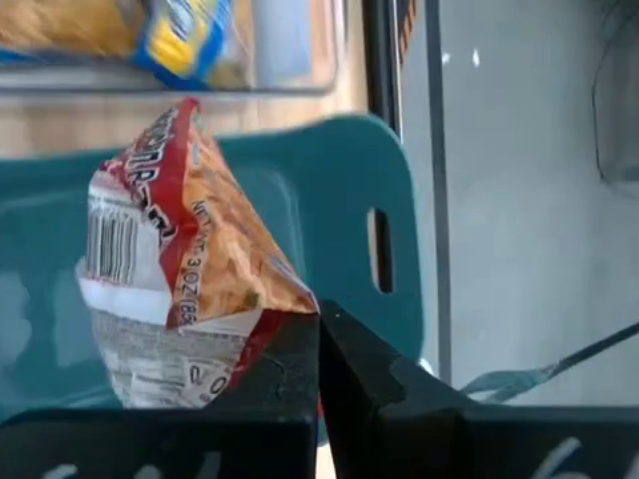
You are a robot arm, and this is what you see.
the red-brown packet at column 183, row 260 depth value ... 0.10 m
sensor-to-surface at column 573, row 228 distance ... 2.40 m
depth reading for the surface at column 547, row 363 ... 2.39 m
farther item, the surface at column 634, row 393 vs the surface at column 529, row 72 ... the surface at column 634, row 393
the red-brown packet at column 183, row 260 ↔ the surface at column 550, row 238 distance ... 2.50 m
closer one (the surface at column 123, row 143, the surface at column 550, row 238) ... the surface at column 123, row 143
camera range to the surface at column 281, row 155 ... 0.31 m
